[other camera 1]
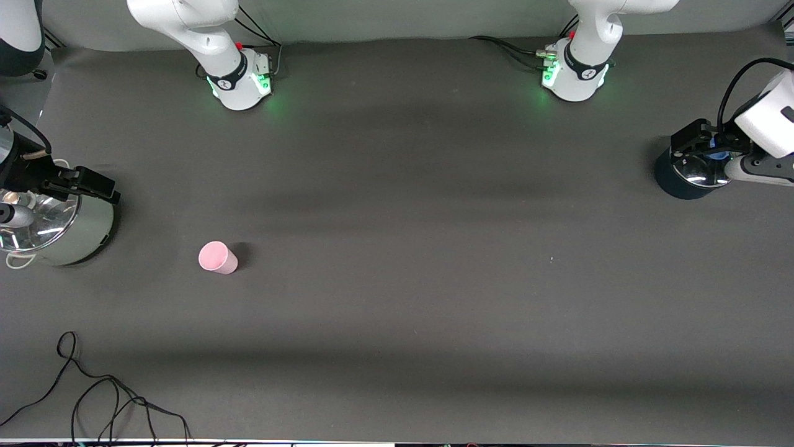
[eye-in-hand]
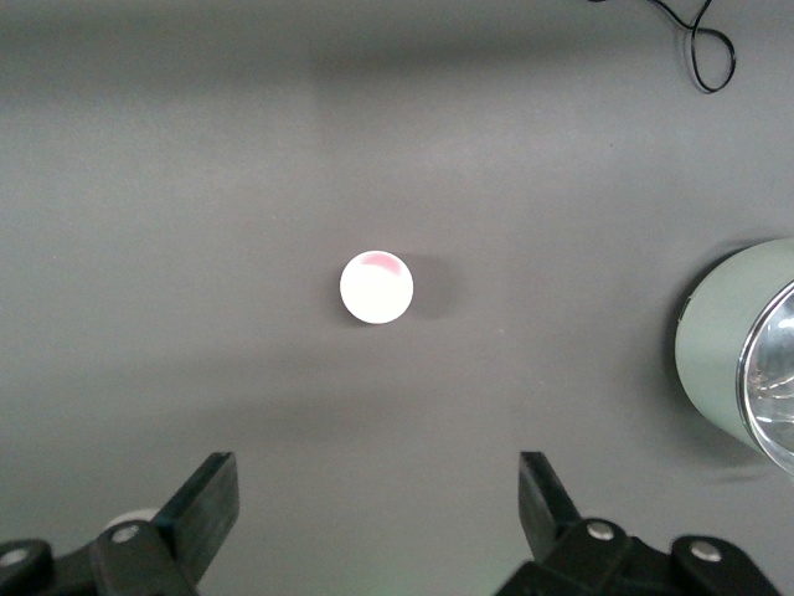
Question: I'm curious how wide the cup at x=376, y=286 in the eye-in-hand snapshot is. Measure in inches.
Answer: It measures about 3.4 in.

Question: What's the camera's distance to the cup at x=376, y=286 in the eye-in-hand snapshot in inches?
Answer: The camera is 22.8 in from the cup at x=376, y=286 in the eye-in-hand snapshot.

